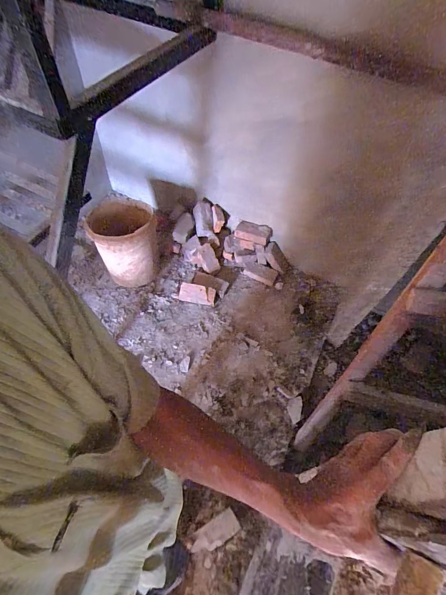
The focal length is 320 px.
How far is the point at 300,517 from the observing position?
12.64 inches

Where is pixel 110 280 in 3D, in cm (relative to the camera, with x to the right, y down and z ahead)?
(-56.4, -8.5, 158.3)

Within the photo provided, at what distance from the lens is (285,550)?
801mm

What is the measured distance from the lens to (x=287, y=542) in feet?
2.652

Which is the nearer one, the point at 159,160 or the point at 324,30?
the point at 324,30

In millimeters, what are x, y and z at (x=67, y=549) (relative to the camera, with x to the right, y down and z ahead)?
(-134, 217, 272)

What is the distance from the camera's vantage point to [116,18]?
3.904 feet

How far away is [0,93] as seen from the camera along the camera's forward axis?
76.0cm

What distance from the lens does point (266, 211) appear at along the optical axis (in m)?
1.600

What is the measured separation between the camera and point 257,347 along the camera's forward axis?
1486 mm

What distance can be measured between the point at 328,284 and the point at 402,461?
1.373 meters

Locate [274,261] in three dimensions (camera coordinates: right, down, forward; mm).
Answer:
(271, -188, 1675)

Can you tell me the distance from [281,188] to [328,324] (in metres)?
0.690

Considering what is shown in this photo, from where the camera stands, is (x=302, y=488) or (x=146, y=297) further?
(x=146, y=297)

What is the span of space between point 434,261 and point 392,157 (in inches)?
20.98

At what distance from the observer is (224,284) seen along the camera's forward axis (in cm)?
167.9

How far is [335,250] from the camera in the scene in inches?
60.93

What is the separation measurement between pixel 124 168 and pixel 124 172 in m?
0.032

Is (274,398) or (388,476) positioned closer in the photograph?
(388,476)

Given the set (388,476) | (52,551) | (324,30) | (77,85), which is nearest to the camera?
(52,551)

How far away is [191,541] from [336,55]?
1.578m

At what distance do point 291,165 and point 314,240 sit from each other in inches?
14.85

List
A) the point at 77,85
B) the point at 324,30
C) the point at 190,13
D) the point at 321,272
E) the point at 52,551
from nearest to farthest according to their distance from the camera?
the point at 52,551
the point at 324,30
the point at 190,13
the point at 77,85
the point at 321,272
